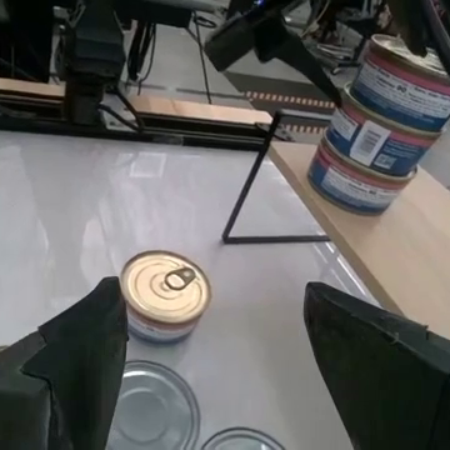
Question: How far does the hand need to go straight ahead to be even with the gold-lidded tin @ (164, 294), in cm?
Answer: Looks like 23.1 cm.

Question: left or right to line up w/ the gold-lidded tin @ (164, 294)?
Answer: I'd say left.

